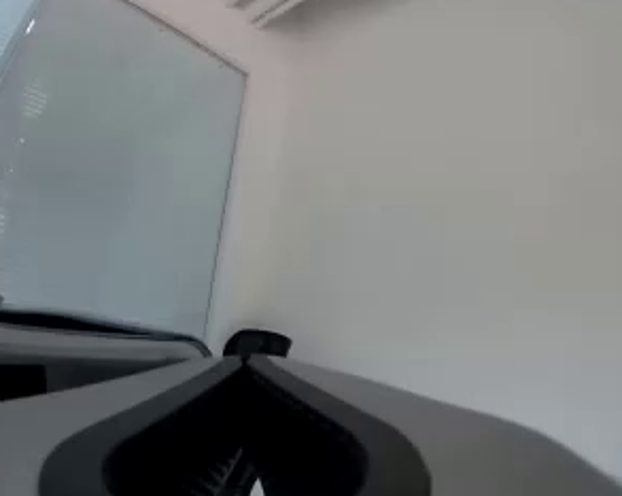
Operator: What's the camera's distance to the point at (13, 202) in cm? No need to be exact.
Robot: 78cm.
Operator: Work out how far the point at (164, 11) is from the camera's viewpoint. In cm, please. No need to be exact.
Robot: 113cm.
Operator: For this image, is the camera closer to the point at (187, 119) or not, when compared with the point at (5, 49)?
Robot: No.
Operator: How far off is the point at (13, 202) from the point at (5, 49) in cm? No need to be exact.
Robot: 57cm.
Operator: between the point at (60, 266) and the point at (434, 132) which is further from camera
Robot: The point at (434, 132).
